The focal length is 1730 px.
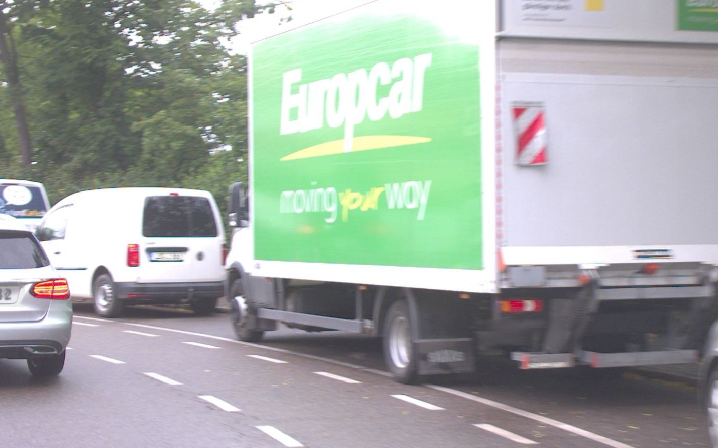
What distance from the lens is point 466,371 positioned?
1456 centimetres

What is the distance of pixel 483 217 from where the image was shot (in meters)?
13.0

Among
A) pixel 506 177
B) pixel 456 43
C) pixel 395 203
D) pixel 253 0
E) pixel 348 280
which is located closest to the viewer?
pixel 506 177

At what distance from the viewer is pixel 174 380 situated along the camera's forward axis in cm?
1517

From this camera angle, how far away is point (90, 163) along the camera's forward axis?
34.2 metres

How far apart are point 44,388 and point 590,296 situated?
15.6 ft

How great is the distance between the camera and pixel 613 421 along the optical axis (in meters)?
12.5

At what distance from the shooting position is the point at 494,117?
41.9ft

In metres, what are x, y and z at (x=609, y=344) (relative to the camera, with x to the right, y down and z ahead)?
(1.98, 0.95, 13.65)

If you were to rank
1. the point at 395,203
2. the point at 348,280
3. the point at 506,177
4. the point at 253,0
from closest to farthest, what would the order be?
the point at 506,177, the point at 395,203, the point at 348,280, the point at 253,0

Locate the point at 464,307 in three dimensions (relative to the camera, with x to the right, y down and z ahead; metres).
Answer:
(0.90, 0.70, 14.68)

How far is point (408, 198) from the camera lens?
1444 centimetres

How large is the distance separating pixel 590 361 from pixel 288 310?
17.4 feet

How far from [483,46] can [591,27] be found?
0.81 metres

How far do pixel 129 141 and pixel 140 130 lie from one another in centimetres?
82

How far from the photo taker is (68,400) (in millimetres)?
13736

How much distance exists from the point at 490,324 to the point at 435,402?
1311mm

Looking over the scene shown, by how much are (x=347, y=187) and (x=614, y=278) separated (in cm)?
371

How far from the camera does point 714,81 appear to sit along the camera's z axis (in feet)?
43.1

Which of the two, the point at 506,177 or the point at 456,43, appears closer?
the point at 506,177

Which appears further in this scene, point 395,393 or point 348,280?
point 348,280

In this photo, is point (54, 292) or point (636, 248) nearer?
point (636, 248)

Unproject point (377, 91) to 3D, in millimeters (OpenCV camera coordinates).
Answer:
(157, -1150, 15135)
